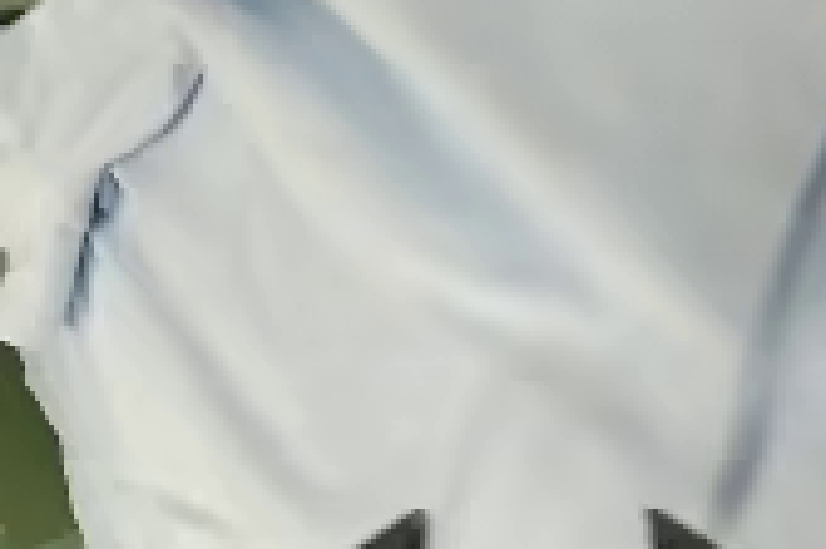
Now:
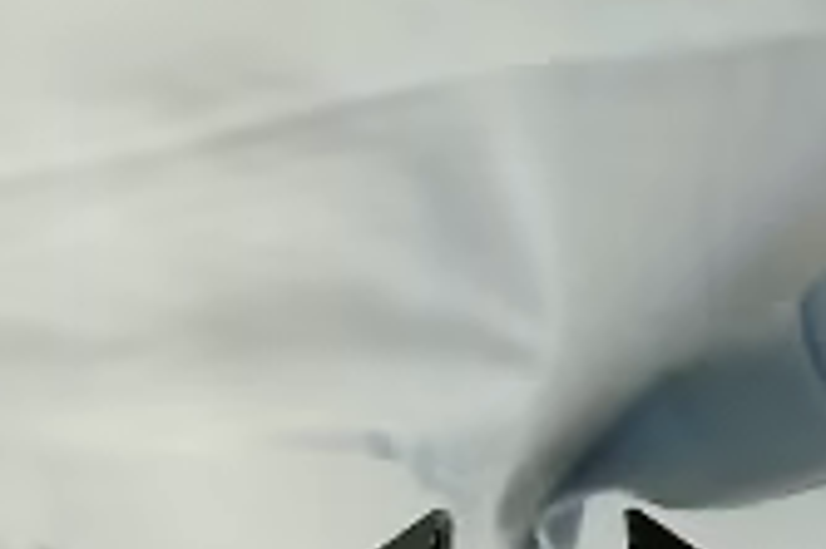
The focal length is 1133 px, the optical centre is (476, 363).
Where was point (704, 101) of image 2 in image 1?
out of view
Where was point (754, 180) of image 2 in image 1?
out of view
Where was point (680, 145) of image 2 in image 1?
out of view
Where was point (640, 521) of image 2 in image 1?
on the gripper
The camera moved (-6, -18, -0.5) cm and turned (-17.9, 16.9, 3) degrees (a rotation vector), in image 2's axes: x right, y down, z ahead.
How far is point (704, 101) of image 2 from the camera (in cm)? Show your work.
Match in image 1: out of view, so can't triangulate
Depth ~ 18.5 cm
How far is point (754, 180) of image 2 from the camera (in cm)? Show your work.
Match in image 1: out of view, so can't triangulate
Depth ~ 18.7 cm
